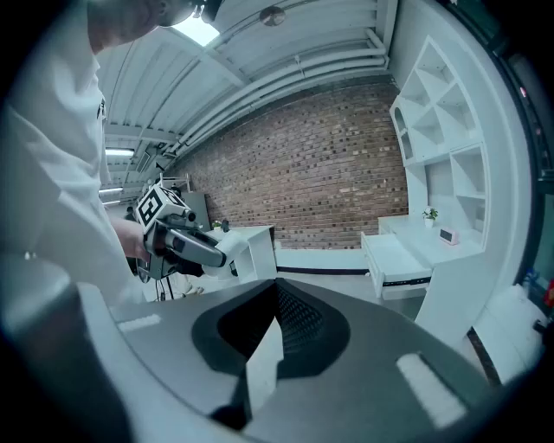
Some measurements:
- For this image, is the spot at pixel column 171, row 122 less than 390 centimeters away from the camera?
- Yes
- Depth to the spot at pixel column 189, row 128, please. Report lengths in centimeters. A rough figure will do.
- Approx. 207 centimeters
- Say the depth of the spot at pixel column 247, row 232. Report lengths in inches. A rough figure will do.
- Approx. 66 inches
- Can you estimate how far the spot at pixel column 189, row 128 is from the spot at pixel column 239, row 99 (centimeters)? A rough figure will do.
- Approx. 144 centimeters
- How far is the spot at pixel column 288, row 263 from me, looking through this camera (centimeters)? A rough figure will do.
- Approx. 188 centimeters
